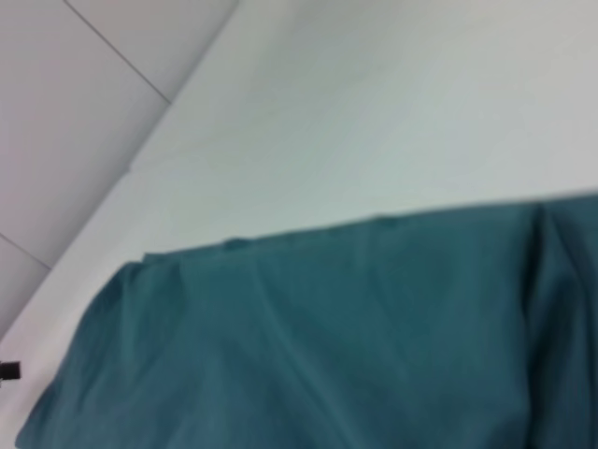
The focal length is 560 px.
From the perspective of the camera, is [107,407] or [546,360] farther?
[107,407]

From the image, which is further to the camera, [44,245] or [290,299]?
[44,245]

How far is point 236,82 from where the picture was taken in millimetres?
912

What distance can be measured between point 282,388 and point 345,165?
0.224 metres

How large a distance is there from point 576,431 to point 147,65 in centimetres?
105.2

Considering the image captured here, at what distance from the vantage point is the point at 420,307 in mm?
333

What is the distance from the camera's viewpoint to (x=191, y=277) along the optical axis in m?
0.571

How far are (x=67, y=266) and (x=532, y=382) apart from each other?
0.794 m

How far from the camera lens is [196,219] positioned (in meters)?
0.669

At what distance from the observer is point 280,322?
1.355 ft

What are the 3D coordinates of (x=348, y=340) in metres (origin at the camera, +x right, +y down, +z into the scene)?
(0.028, 0.071, 0.354)

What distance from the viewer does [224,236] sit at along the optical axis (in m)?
0.589

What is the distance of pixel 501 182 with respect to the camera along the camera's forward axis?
368 millimetres

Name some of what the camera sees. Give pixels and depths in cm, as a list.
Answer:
- shirt (327, 347): 36.3 cm
- counter (392, 112): 51.9 cm

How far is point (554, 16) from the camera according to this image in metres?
0.445

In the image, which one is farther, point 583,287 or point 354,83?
point 354,83

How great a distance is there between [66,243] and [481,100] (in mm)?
811

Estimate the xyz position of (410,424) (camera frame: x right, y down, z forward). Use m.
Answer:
(0.054, 0.100, 0.290)
